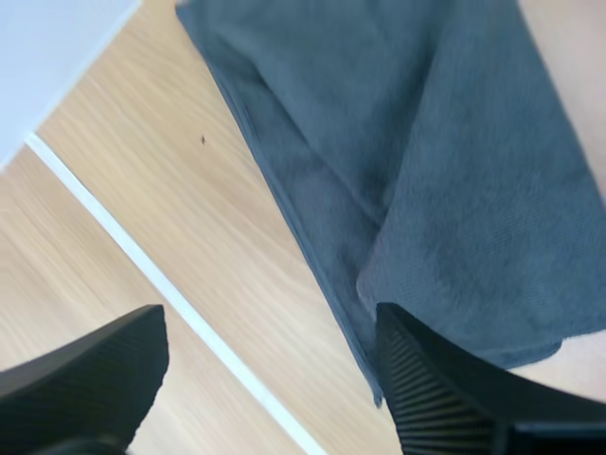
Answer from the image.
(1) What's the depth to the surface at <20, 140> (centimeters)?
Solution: About 30.5 centimeters from the camera.
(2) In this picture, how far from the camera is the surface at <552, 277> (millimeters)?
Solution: Looks like 225 millimeters.
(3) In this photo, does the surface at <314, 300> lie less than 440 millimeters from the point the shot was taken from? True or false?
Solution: true
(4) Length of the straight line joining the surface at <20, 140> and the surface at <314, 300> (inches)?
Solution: About 11.0 inches, straight-line.
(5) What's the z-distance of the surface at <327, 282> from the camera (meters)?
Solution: The depth is 0.268 meters.
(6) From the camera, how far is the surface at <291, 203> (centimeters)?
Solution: That's 27.0 centimeters.
